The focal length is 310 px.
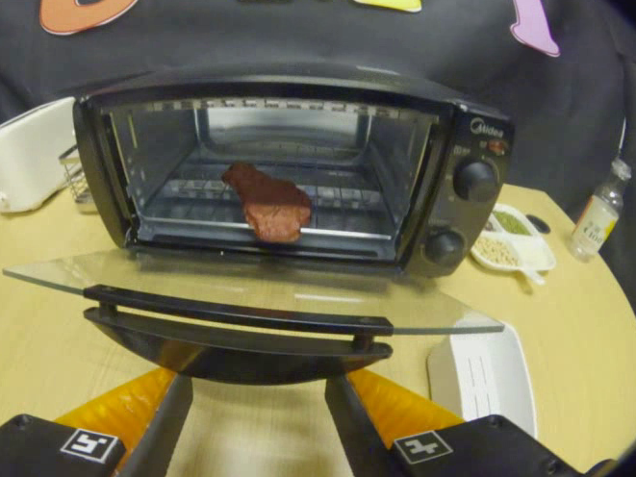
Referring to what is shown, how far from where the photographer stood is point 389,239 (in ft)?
0.925

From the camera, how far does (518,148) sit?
0.606 metres

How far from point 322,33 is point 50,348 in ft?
2.175

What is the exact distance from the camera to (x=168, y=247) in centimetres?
26.9

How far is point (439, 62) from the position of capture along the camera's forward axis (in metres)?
0.486

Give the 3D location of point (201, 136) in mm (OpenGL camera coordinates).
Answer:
(-163, 173, -404)

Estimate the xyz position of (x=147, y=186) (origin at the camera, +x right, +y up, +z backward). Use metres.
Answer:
(-0.166, 0.062, -0.270)

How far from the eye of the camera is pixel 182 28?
40.2cm

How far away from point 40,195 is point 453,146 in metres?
0.537

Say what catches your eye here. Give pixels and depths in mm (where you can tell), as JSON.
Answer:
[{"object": "toaster oven", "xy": [294, 167], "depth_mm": 403}, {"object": "door handle", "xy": [237, 313]}]

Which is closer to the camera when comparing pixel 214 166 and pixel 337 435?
pixel 337 435

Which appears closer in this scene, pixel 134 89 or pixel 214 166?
pixel 134 89

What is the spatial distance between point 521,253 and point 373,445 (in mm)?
383

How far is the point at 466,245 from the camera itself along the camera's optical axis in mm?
255

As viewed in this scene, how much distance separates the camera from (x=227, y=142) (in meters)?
0.417

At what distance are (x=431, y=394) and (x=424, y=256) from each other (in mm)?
136

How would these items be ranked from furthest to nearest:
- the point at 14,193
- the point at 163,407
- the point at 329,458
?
1. the point at 14,193
2. the point at 329,458
3. the point at 163,407

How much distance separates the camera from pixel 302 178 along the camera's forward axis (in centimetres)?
36.6
